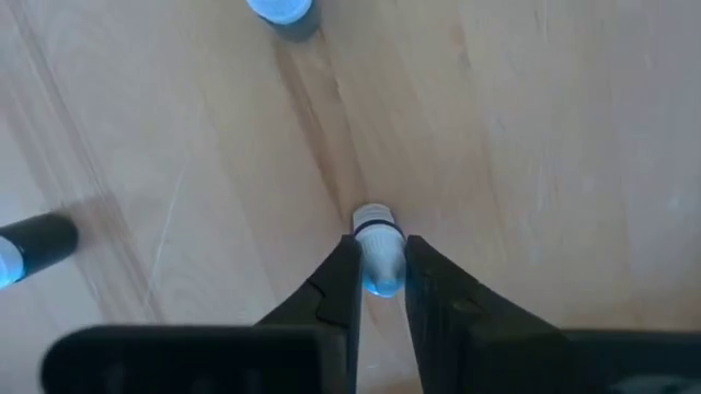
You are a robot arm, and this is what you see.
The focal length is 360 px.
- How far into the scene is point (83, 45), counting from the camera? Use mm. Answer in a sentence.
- In camera coordinates, point (83, 45) has a depth of 122 mm.
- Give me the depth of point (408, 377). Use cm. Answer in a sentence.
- From the lens, point (408, 377) is about 15.0 cm away.
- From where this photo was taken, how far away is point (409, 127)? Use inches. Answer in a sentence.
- Point (409, 127) is at a depth of 5.0 in.
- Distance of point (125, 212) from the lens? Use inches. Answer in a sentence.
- Point (125, 212) lies at roughly 5.3 in from the camera.
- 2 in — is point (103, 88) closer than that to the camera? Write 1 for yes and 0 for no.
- 0
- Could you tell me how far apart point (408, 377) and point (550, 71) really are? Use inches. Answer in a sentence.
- Between point (408, 377) and point (550, 71), the distance is 5.2 in.
